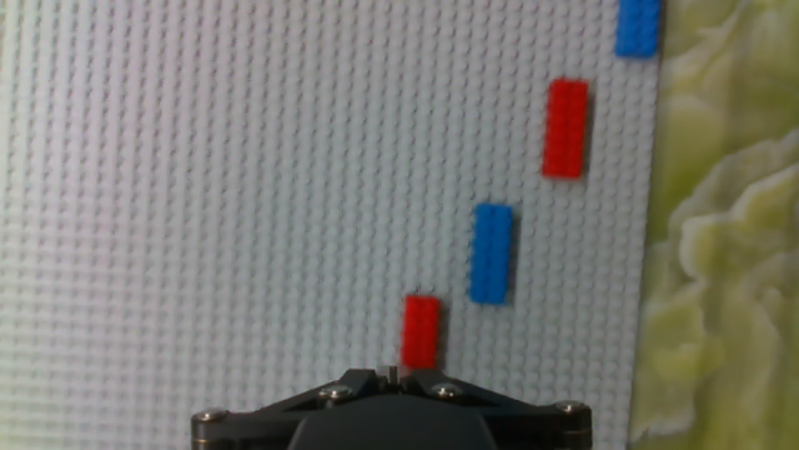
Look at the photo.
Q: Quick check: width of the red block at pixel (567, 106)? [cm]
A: 1.8
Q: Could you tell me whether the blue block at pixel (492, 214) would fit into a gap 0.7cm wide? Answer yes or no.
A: no
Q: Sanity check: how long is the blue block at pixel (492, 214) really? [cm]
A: 4.7
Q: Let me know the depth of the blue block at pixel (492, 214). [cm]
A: 26.9
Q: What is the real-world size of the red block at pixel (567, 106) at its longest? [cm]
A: 4.6
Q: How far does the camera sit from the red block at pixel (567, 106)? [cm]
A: 27.0
